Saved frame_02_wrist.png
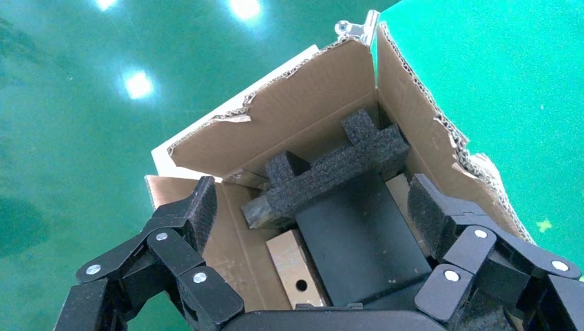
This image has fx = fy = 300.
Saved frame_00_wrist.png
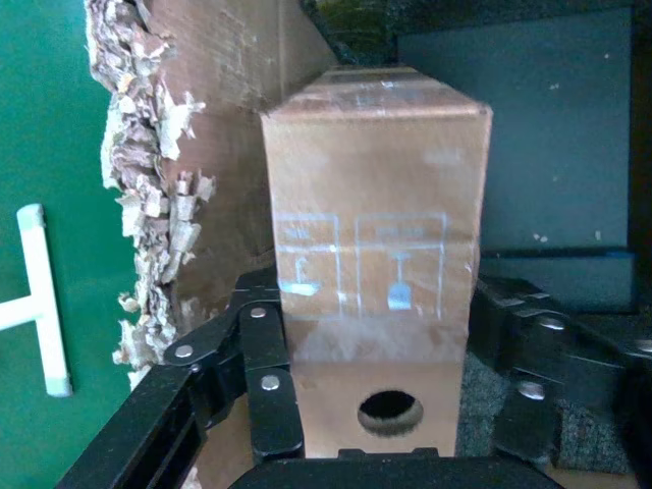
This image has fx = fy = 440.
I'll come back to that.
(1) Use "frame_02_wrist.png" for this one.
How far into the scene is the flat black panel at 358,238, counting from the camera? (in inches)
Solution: The camera is separated from the flat black panel at 358,238 by 19 inches.
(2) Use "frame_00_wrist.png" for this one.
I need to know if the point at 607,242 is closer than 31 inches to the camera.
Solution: Yes.
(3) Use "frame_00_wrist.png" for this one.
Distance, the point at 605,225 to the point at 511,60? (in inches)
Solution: distance from the point at 605,225 to the point at 511,60 is roughly 5 inches
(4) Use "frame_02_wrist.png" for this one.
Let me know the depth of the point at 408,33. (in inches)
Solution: Along the camera's viewing axis, the point at 408,33 is 19 inches out.
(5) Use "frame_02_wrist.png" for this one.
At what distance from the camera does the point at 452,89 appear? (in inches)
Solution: From where the picture was taken, the point at 452,89 is about 18 inches away.
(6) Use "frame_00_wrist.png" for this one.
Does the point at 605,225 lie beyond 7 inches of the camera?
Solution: Yes.
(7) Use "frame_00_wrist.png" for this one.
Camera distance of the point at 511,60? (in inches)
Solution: The z-distance from the camera to the point at 511,60 is 12 inches.
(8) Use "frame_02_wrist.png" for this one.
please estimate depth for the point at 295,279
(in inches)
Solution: From where the picture was taken, the point at 295,279 is about 18 inches away.
